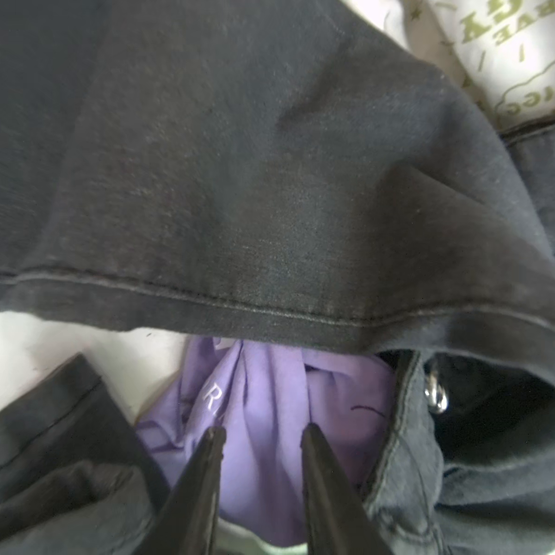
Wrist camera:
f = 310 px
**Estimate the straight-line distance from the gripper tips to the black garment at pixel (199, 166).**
Straight-line range from the fingertips to the black garment at pixel (199, 166): 87 millimetres.

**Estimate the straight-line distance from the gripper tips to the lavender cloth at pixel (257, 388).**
Straight-line range from the fingertips to the lavender cloth at pixel (257, 388): 41 millimetres.

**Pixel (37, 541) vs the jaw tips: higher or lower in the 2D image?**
Pixel (37, 541) is lower in the 2D image.

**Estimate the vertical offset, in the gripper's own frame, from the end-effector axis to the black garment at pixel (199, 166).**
The TCP, moving up or down in the gripper's own frame to center on the black garment at pixel (199, 166), needs to go 69 millimetres up.

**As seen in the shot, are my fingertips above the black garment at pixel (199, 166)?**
No.

